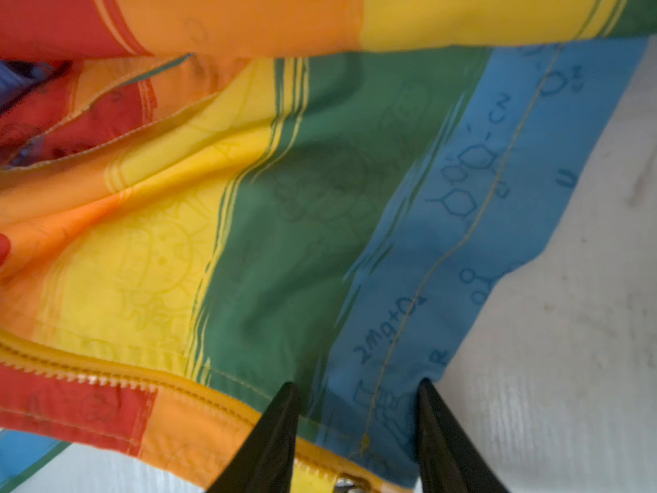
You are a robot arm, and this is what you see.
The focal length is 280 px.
(1) closer one? pixel column 531, row 123 / pixel column 80, row 478
A: pixel column 80, row 478 B: pixel column 531, row 123
Solution: B
(2) closer one? pixel column 386, row 92 / pixel column 51, row 260
A: pixel column 51, row 260 B: pixel column 386, row 92
Solution: B
(3) closer one? pixel column 211, row 424 / pixel column 453, row 52
A: pixel column 453, row 52 B: pixel column 211, row 424
Solution: A
(4) please estimate depth for pixel column 328, row 316
A: 5.1 cm B: 9.7 cm C: 18.5 cm
Solution: B
